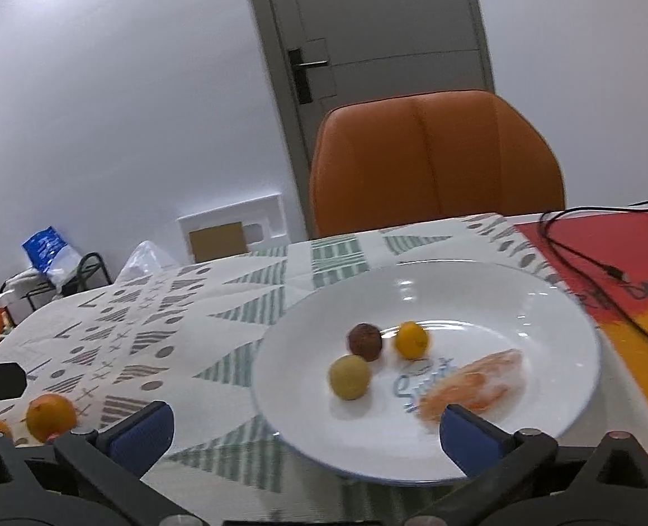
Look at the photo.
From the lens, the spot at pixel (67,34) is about 1408 mm away.
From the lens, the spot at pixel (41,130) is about 1574 mm away.
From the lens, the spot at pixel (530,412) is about 190 mm away.
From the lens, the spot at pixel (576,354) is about 195 mm away.
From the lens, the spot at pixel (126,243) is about 1793 mm away.
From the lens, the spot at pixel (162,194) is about 1707 mm away.
